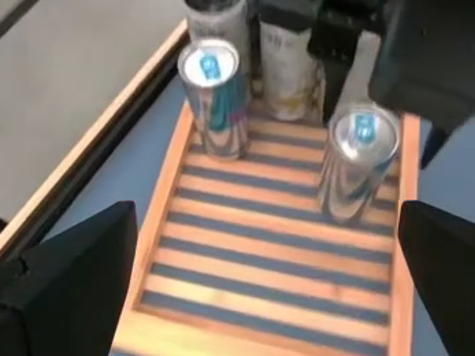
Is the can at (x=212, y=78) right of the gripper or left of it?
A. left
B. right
A.
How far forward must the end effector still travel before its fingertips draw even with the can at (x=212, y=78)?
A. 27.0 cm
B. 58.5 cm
A.
